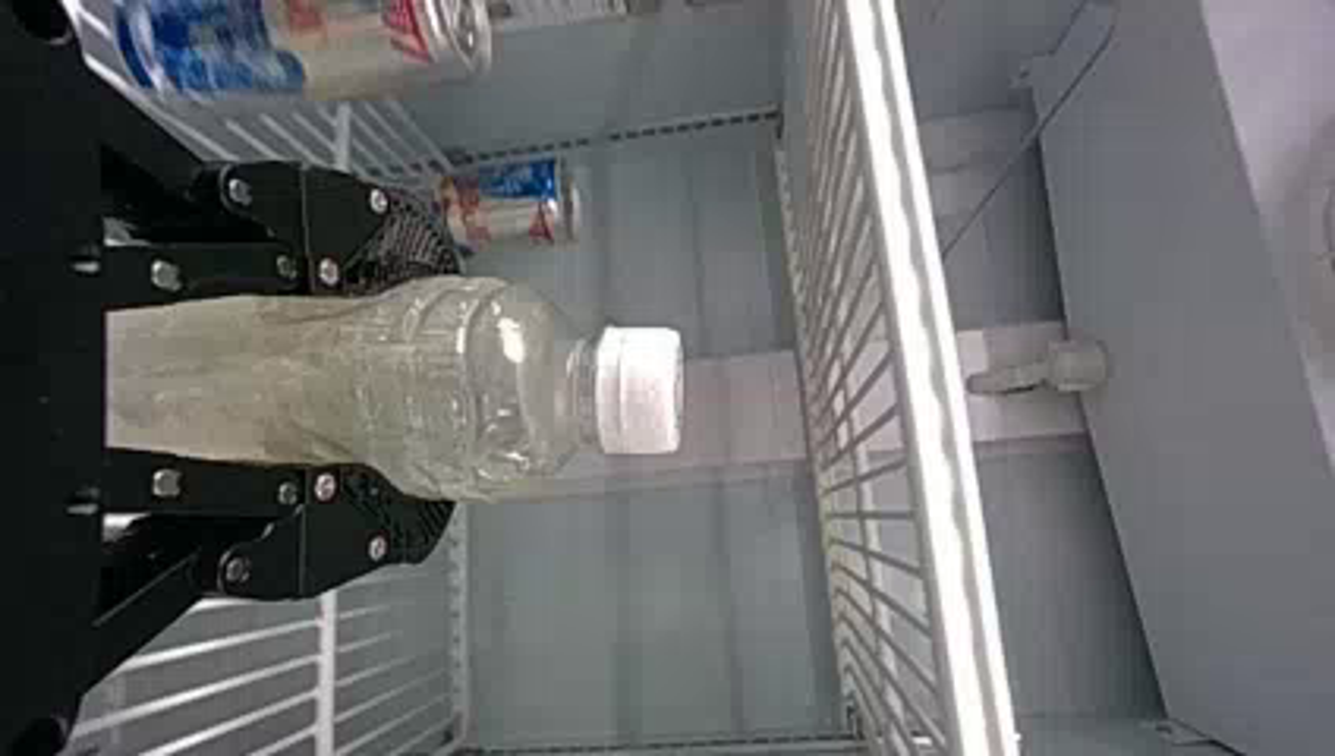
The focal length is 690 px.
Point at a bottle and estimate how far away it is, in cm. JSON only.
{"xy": [432, 382], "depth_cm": 14.1}
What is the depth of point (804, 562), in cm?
51.4
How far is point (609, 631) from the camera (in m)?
0.521
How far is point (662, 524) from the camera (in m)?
0.528
